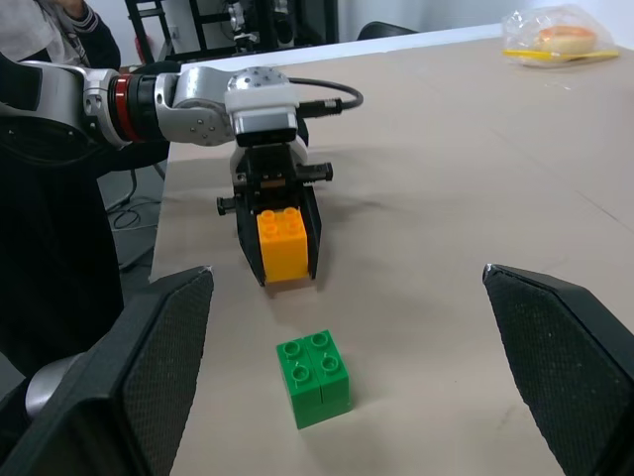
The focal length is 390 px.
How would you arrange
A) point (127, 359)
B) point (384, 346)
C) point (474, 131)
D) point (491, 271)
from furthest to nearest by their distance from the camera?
point (474, 131)
point (384, 346)
point (491, 271)
point (127, 359)

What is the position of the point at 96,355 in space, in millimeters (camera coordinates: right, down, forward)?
(-34, 19, 62)

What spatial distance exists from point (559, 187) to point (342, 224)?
20.5cm

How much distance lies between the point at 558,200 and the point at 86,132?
1.348ft

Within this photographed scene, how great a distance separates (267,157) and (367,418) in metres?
0.186

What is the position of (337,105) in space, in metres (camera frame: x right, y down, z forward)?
(0.019, -0.102, 0.302)

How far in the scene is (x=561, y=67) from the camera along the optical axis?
2.053 feet

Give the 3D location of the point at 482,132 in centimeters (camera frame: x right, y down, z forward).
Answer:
(20.0, -12.4, 46.0)

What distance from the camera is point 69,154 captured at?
33.7 centimetres

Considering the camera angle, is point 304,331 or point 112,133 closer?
point 304,331

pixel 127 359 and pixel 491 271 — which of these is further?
pixel 491 271

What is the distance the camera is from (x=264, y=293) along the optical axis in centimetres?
28.5

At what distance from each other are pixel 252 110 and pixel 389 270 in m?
0.149

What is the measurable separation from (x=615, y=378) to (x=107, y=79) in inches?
14.76

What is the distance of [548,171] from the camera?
0.384 meters

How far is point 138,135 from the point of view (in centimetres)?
33.5

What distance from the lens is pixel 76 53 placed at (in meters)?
1.305

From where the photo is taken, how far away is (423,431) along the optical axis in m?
0.199

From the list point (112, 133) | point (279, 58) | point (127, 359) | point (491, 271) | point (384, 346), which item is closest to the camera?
point (127, 359)

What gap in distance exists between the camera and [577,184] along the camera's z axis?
0.361 meters

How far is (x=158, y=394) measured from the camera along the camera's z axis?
0.066 m

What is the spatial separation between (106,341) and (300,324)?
0.201m

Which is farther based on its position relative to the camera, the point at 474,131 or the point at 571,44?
the point at 571,44
